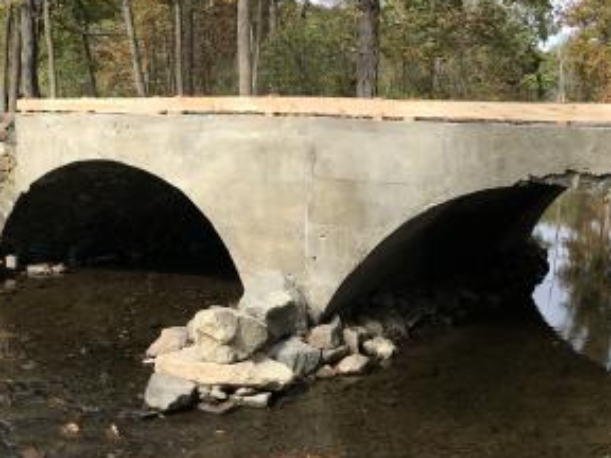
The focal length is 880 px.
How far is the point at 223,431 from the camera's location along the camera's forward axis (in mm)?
8178

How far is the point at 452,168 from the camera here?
30.5 feet

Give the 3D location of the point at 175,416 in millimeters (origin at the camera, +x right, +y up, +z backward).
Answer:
(-1264, -1819, -8563)

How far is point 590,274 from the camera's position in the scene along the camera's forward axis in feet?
55.7

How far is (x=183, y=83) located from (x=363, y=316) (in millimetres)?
9480

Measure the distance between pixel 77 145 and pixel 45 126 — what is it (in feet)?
2.61

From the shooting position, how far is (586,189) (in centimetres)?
883

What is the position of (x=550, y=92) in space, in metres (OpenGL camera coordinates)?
(10.98, 6.13, -39.50)

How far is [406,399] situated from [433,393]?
0.37 m

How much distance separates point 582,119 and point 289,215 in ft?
11.4

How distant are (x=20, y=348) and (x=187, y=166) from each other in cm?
297

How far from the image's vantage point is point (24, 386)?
924 cm

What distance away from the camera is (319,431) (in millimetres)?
8236

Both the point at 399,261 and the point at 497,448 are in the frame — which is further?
the point at 399,261

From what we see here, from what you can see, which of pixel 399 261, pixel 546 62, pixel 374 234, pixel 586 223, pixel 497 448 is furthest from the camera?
pixel 546 62

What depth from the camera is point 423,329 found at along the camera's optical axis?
1164 cm

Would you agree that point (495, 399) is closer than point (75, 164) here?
Yes

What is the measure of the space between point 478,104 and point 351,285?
2710 millimetres

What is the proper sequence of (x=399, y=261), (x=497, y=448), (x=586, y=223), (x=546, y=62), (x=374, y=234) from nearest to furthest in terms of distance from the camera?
(x=497, y=448)
(x=374, y=234)
(x=399, y=261)
(x=586, y=223)
(x=546, y=62)

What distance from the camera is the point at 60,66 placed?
30.4 m

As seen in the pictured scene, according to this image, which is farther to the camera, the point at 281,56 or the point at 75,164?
the point at 281,56

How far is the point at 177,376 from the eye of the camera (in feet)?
29.8

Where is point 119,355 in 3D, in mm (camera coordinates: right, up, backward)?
(-2191, -1490, -10434)
